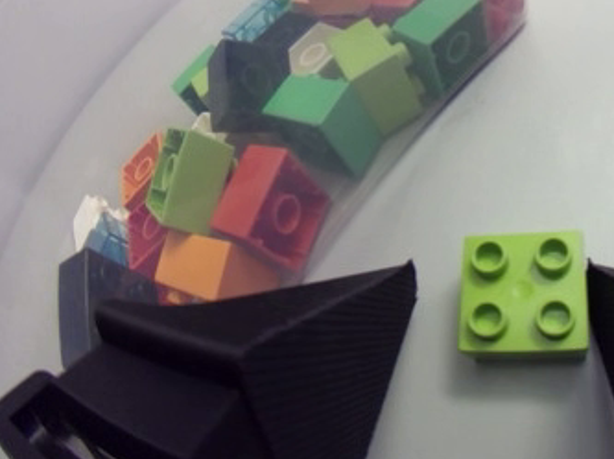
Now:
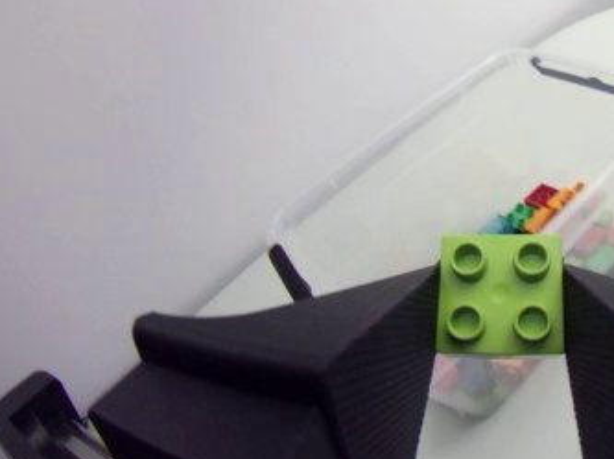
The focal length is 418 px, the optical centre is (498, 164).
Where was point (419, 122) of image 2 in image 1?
out of view
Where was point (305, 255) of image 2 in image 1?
out of view
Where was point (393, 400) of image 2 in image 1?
on the gripper
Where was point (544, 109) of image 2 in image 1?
out of view
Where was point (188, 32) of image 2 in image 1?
out of view
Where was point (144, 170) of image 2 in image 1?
out of view
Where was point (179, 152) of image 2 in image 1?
out of view
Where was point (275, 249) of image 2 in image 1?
out of view
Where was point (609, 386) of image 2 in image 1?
on the gripper
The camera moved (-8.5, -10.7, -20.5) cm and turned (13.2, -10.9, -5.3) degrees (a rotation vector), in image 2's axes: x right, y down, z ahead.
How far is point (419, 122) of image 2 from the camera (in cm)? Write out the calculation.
In image 1: out of view, so can't triangulate
Depth by eye ≈ 35.0 cm
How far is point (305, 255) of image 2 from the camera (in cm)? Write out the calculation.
In image 1: out of view, so can't triangulate
Depth by eye ≈ 29.8 cm
